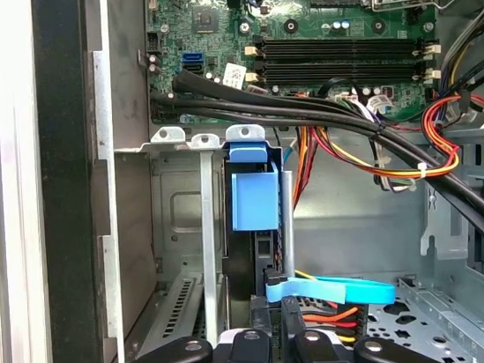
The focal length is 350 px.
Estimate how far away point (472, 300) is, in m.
0.26
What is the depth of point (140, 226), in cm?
26.7
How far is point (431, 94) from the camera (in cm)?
29.3
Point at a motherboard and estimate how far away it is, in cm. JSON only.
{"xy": [267, 22], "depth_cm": 29.1}
